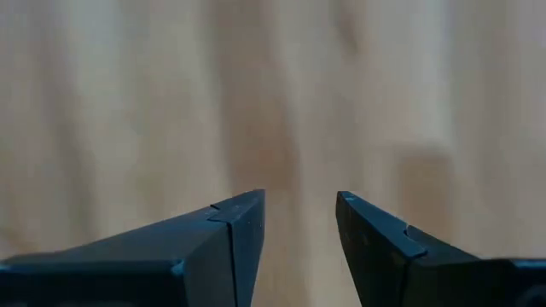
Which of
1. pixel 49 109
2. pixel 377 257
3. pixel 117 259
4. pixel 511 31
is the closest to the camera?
pixel 117 259

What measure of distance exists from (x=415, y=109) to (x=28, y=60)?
0.792 feet

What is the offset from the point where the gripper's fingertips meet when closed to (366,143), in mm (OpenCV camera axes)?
(41, -25, 53)

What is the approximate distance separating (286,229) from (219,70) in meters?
0.105

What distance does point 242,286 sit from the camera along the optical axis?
2.75 inches

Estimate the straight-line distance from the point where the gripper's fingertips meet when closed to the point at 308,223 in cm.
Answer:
6.5

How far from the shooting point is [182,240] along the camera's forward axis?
53mm

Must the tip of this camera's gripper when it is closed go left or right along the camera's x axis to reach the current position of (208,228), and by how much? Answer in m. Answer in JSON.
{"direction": "left", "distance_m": 0.026}

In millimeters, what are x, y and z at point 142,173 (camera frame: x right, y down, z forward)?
(-87, 12, 176)

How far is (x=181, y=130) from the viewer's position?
0.561 ft

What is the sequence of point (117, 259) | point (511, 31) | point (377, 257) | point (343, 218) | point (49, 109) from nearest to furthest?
point (117, 259)
point (377, 257)
point (343, 218)
point (511, 31)
point (49, 109)

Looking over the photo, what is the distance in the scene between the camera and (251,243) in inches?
3.13

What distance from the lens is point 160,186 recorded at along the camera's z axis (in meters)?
0.176

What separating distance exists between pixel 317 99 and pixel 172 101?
3.48 inches

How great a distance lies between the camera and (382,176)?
0.163 metres

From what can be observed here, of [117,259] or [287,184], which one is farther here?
[287,184]

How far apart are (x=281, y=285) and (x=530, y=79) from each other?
185 millimetres

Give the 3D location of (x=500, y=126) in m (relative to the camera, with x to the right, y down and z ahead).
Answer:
(0.125, -0.015, 0.154)

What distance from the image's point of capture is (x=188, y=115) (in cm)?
17.0

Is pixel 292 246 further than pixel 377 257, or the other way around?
pixel 292 246

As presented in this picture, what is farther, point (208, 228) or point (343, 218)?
point (343, 218)

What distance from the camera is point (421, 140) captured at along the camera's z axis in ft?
0.521

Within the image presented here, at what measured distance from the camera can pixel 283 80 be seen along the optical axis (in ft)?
0.533

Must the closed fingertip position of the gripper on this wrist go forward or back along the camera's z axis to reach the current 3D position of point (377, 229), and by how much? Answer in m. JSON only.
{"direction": "back", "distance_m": 0.037}

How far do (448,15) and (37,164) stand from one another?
270 mm

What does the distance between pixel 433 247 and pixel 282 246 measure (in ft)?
0.394

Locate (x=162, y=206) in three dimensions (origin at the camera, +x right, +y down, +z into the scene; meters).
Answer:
(-0.075, 0.034, 0.177)
